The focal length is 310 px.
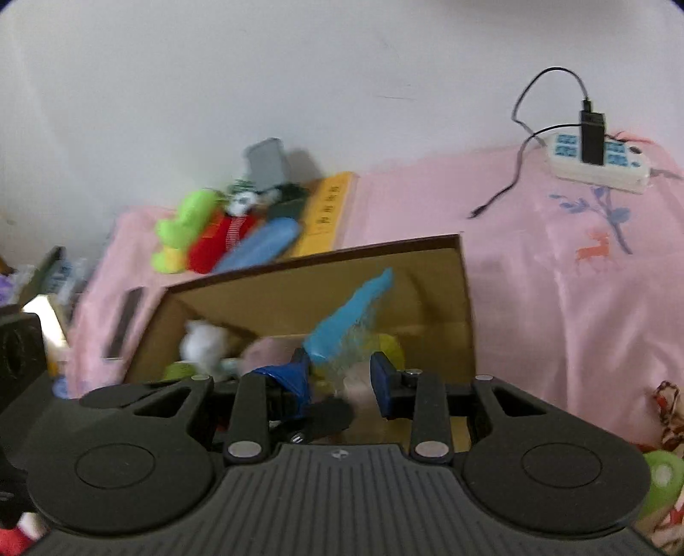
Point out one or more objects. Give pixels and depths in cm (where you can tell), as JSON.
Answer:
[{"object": "open cardboard box", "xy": [466, 308]}, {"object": "green toy", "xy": [661, 475]}, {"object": "yellow book", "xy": [327, 214], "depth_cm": 47.5}, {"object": "power strip", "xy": [599, 170], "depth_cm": 30.1}, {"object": "blue strip", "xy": [351, 312]}]

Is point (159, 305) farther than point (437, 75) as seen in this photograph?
No

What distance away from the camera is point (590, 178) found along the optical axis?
1.043 ft

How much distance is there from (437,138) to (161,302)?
45.4 centimetres

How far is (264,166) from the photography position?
0.484 m

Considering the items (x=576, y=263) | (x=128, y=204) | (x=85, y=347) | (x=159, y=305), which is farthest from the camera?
(x=128, y=204)

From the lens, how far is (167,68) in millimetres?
410

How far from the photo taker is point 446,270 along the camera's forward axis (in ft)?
0.782

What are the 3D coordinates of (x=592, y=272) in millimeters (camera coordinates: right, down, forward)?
(253, -6, 251)

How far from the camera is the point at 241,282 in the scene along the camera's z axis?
0.294 m

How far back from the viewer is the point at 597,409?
17.4 centimetres

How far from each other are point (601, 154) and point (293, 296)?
416mm

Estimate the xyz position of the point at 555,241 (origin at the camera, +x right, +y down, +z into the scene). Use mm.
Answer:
(236, -42, 296)

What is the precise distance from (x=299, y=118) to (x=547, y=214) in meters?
0.400

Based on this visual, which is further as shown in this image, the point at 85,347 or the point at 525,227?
the point at 85,347

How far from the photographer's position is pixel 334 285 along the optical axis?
27.7cm

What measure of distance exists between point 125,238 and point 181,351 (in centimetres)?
48.5

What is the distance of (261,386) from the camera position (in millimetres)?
83
